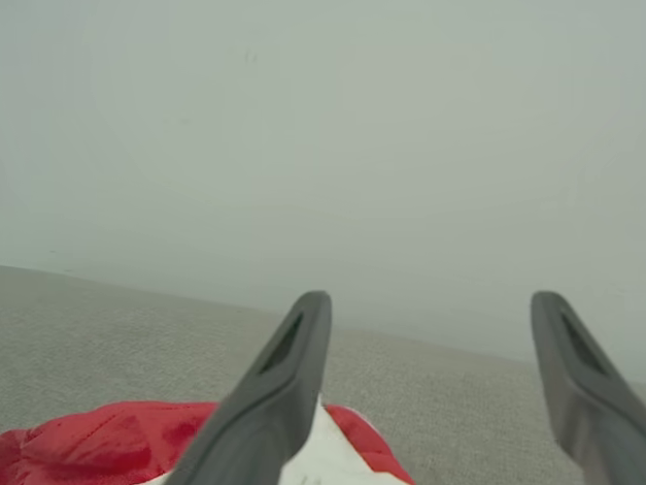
Depth comparison between pixel <479, 246> and pixel <82, 134>: which is farther?
=> Pixel <82, 134>
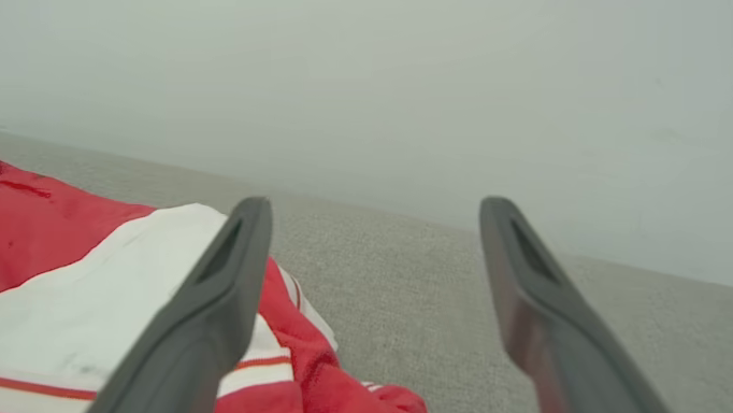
Depth comparison between the T-shirt at <5, 225> and pixel <514, 254>: which is farther?
=> The T-shirt at <5, 225>
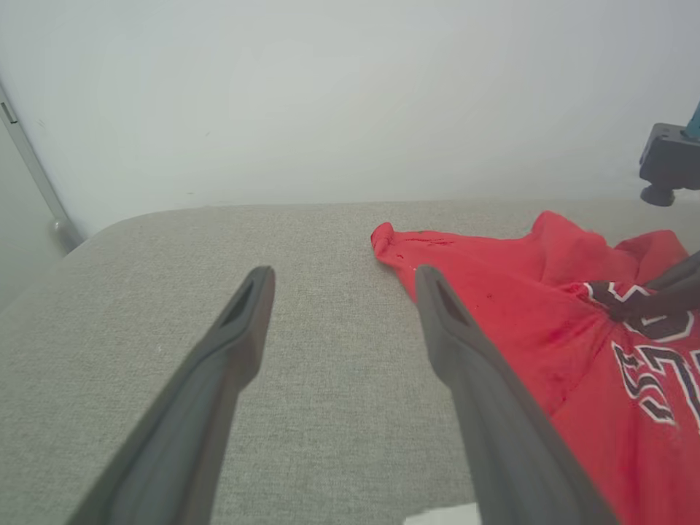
Depth comparison between the pale wall at <330, 95> and the garment at <621, 394>: which is farther?
=> The pale wall
